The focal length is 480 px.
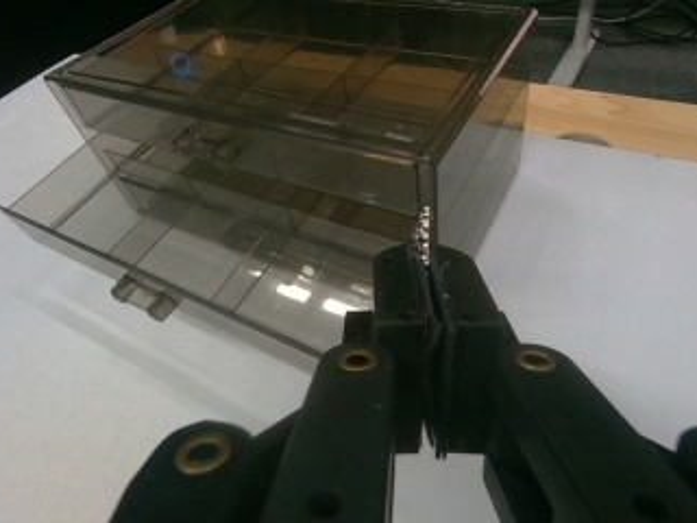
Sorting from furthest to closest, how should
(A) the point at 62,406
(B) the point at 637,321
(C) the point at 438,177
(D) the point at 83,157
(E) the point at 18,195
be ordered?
(E) the point at 18,195 > (D) the point at 83,157 > (A) the point at 62,406 > (B) the point at 637,321 > (C) the point at 438,177

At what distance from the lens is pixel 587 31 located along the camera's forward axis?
1.462 meters

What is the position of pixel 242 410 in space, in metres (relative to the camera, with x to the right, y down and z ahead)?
(-0.051, 0.072, 0.232)

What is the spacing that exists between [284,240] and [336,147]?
3.47 inches

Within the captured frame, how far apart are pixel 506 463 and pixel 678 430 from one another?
0.168m

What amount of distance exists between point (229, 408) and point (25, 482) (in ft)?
0.326

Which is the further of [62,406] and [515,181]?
[515,181]

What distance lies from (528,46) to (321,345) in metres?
0.185

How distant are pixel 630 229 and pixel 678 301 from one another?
0.166ft

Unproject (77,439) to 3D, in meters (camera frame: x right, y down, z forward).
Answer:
(-0.133, 0.087, 0.238)

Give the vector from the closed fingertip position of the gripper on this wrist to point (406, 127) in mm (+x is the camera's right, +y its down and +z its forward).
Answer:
(8, -58, 70)

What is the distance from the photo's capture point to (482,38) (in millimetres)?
242

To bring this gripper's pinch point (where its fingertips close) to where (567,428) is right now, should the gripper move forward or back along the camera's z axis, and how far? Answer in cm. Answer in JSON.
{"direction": "back", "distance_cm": 5.5}

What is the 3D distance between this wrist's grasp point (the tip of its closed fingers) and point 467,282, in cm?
2.5

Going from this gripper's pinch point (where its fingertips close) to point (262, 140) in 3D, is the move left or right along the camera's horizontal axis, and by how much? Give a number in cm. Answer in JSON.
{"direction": "left", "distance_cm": 5.2}

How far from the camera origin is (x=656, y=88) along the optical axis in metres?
1.372

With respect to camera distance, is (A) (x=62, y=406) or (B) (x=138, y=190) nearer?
(A) (x=62, y=406)

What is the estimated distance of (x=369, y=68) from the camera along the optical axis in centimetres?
29.1

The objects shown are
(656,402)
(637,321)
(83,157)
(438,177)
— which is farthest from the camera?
(83,157)

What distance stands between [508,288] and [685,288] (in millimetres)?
87

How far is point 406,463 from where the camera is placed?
0.664 ft

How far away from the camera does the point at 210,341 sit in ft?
0.861

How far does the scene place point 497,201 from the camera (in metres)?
0.280

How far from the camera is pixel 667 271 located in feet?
0.782

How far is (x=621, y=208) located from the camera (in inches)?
10.69

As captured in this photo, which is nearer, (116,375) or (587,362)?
(587,362)

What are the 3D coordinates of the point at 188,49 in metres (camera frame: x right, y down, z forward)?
(-0.105, -0.139, 0.314)
